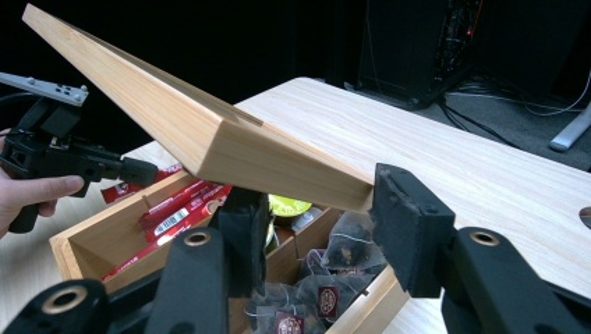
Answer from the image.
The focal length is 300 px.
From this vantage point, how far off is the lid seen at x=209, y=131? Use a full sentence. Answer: From the viewpoint of this photo, the lid seen at x=209, y=131 is 5.4 centimeters away.
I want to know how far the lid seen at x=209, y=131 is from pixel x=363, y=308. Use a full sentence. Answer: The direct distance between the lid seen at x=209, y=131 and pixel x=363, y=308 works out to 17.9 centimeters.
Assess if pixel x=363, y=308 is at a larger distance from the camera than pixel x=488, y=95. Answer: no
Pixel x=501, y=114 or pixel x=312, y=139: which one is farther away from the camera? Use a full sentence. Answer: When pixel x=501, y=114 and pixel x=312, y=139 are compared by camera distance, the farther is pixel x=501, y=114.
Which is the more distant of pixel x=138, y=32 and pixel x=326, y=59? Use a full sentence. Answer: Measured from the camera, the farther of pixel x=138, y=32 and pixel x=326, y=59 is pixel x=326, y=59.
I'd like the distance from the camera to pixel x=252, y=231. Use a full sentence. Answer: The z-distance from the camera to pixel x=252, y=231 is 7.4 centimeters.
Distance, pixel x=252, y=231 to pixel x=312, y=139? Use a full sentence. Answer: The actual distance between pixel x=252, y=231 and pixel x=312, y=139 is close to 41.3 centimeters.
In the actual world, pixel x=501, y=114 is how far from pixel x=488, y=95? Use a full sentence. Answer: Pixel x=501, y=114 and pixel x=488, y=95 sit about 24.5 centimeters from each other.
